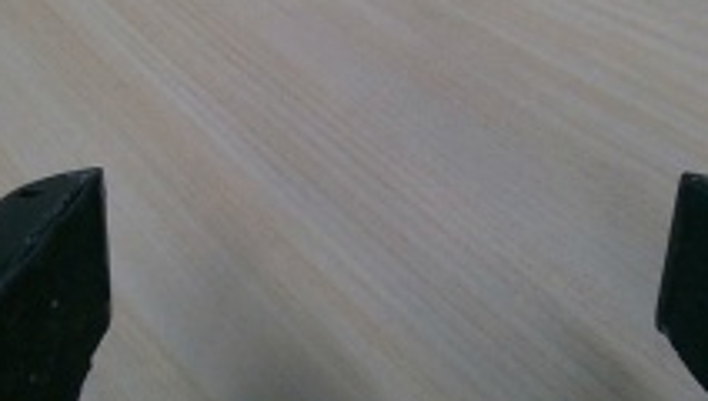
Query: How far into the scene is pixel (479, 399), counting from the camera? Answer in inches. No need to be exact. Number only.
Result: 5
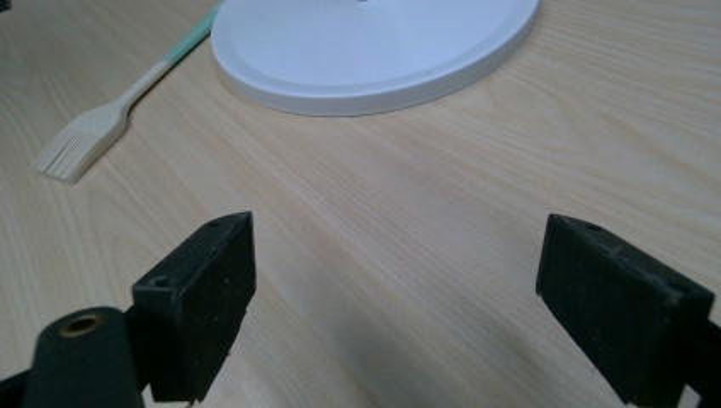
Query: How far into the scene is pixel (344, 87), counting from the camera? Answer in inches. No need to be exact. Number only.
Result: 7
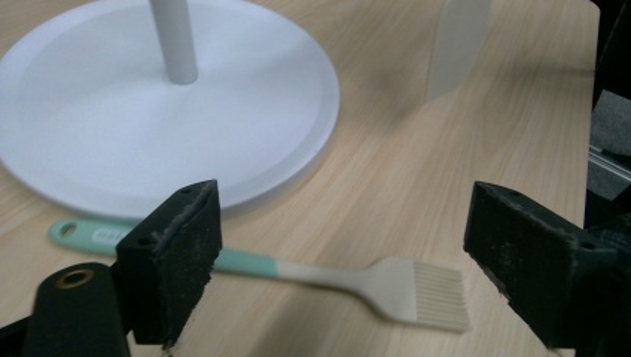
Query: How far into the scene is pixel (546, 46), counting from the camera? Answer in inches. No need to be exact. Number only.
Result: 13
